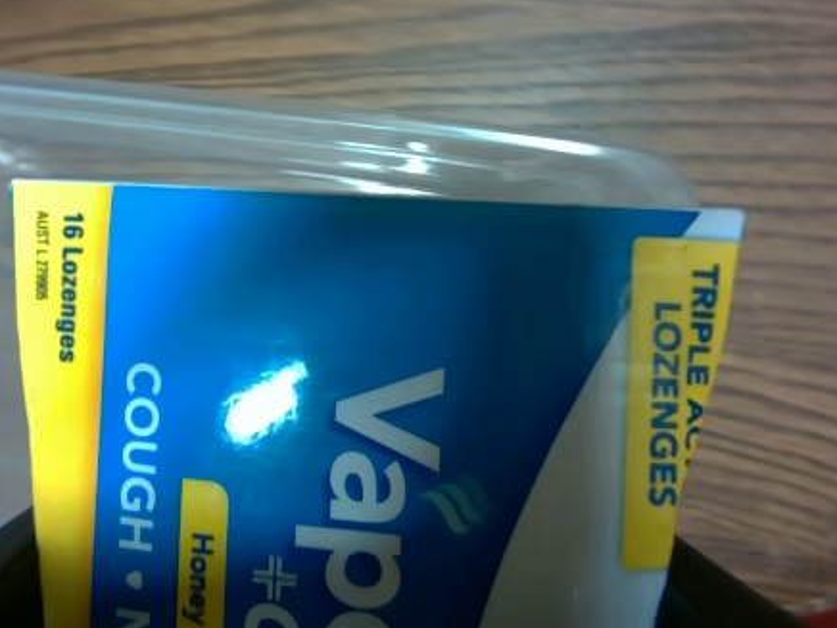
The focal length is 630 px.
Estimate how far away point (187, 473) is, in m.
0.071
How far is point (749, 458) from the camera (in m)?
0.236
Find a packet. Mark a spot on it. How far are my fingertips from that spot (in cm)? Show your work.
Where the fingertips would meet: at (327, 512), depth ~ 9.5 cm
Packet: at (365, 390), depth ~ 6.8 cm
Forward = object depth - fingertip depth = 6.8 - 9.5 = -2.7 cm
Right of the fingertips ~ 0.4 cm
Down from the fingertips ~ -2.3 cm
Distance = sqrt(forward**2 + right**2 + down**2) = sqrt((-2.7)**2 + 0.4**2 + (-2.3)**2) = 3.6 cm
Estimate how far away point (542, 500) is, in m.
0.067
